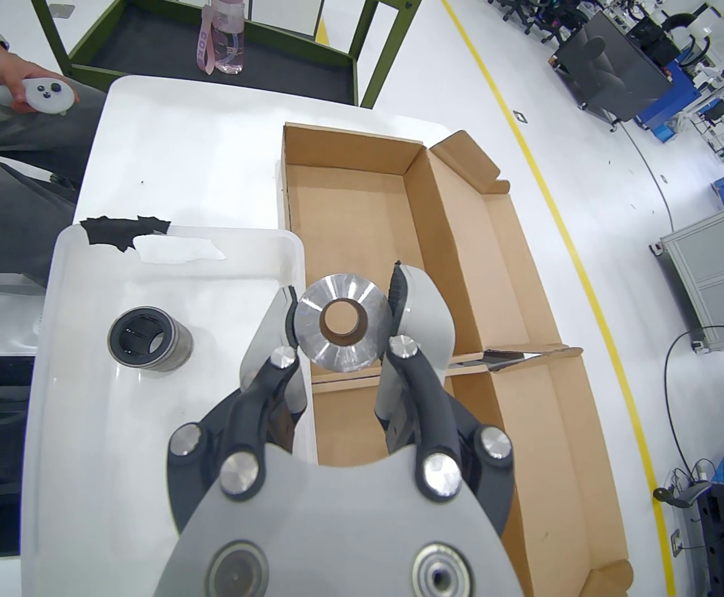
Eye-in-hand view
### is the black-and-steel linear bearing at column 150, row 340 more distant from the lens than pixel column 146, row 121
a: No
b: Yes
a

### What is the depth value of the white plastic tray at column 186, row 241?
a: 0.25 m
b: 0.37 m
a

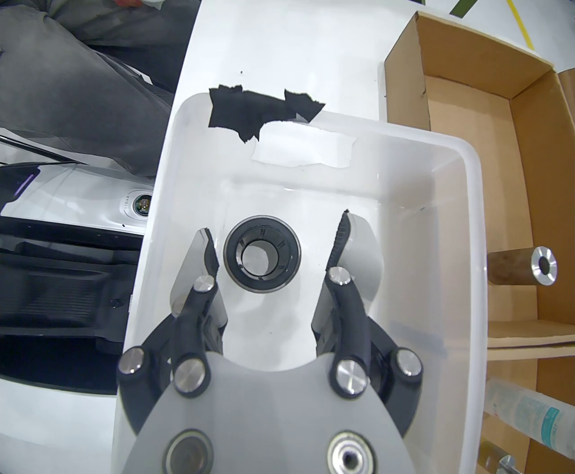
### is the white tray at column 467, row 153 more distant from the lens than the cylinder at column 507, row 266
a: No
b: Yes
a

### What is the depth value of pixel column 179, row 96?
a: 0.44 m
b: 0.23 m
b

